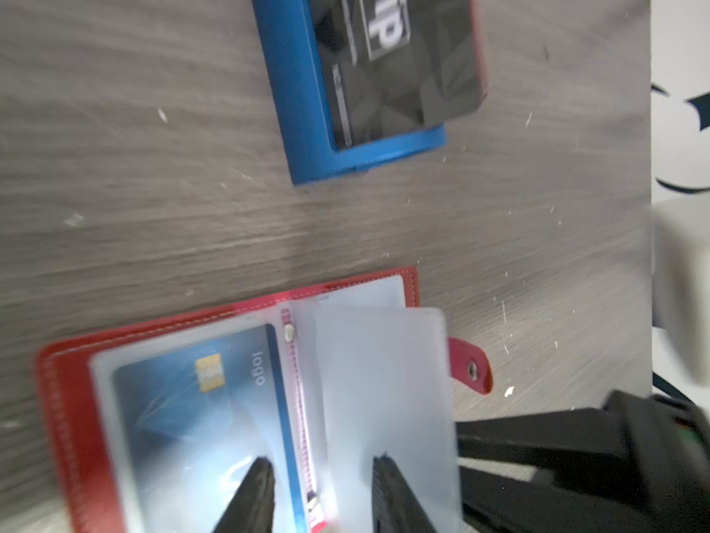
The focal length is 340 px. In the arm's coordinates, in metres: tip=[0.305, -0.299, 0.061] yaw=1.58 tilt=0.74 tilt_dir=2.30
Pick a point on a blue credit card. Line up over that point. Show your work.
Blue credit card: pixel (192, 416)
Spot straight below the gripper: (249, 431)
Gap right in the picture: about -0.022 m
Gap up in the picture: about 0.009 m
Picture right, in the arm's axes = (cos(yaw), sin(yaw)) = (cos(1.58), sin(1.58)) = (-0.009, 1.000)
Picture up, in the arm's axes = (-sin(yaw), cos(yaw)) = (-1.000, -0.009)
Move = gap right * picture right + gap up * picture up = -0.022 * (-0.009, 1.000) + 0.009 * (-1.000, -0.009) = (-0.009, -0.022) m
Goal = tip + move = (0.305, -0.299) + (-0.009, -0.022) = (0.296, -0.321) m
Distance to move = sqrt((-0.009)^2 + (-0.022)^2) = 0.024 m
Lined up before the move (within 0.02 m)? 0.024 >= 0.02, so no
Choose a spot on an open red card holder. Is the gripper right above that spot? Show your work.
Open red card holder: pixel (72, 416)
Spot straight below the gripper: (249, 431)
Gap right in the picture: about -0.056 m
Gap up in the picture: about 0.016 m
Picture right, in the arm's axes = (cos(yaw), sin(yaw)) = (cos(1.58), sin(1.58)) = (-0.009, 1.000)
Picture up, in the arm's axes = (-sin(yaw), cos(yaw)) = (-1.000, -0.009)
Move = gap right * picture right + gap up * picture up = -0.056 * (-0.009, 1.000) + 0.016 * (-1.000, -0.009) = (-0.015, -0.056) m
Goal = tip + move = (0.305, -0.299) + (-0.015, -0.056) = (0.290, -0.355) m
Distance to move = sqrt((-0.015)^2 + (-0.056)^2) = 0.058 m
Lined up (within 0.02 m)? 0.058 >= 0.02, so no
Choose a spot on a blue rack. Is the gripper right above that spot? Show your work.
Blue rack: pixel (296, 104)
Spot straight below the gripper: (249, 431)
Gap right in the picture: about 0.014 m
Gap up in the picture: about 0.116 m
Picture right, in the arm's axes = (cos(yaw), sin(yaw)) = (cos(1.58), sin(1.58)) = (-0.009, 1.000)
Picture up, in the arm's axes = (-sin(yaw), cos(yaw)) = (-1.000, -0.009)
Move = gap right * picture right + gap up * picture up = 0.014 * (-0.009, 1.000) + 0.116 * (-1.000, -0.009) = (-0.116, 0.013) m
Goal = tip + move = (0.305, -0.299) + (-0.116, 0.013) = (0.189, -0.286) m
Distance to move = sqrt((-0.116)^2 + 0.013^2) = 0.117 m
Lined up (within 0.02 m)? 0.117 >= 0.02, so no
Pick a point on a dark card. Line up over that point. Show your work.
Dark card: pixel (400, 68)
Spot straight below the gripper: (249, 431)
Gap right in the picture: about 0.037 m
Gap up in the picture: about 0.122 m
Picture right, in the arm's axes = (cos(yaw), sin(yaw)) = (cos(1.58), sin(1.58)) = (-0.009, 1.000)
Picture up, in the arm's axes = (-sin(yaw), cos(yaw)) = (-1.000, -0.009)
Move = gap right * picture right + gap up * picture up = 0.037 * (-0.009, 1.000) + 0.122 * (-1.000, -0.009) = (-0.122, 0.036) m
Goal = tip + move = (0.305, -0.299) + (-0.122, 0.036) = (0.183, -0.263) m
Distance to move = sqrt((-0.122)^2 + 0.036^2) = 0.127 m
Lined up before the move (within 0.02 m)? 0.127 >= 0.02, so no
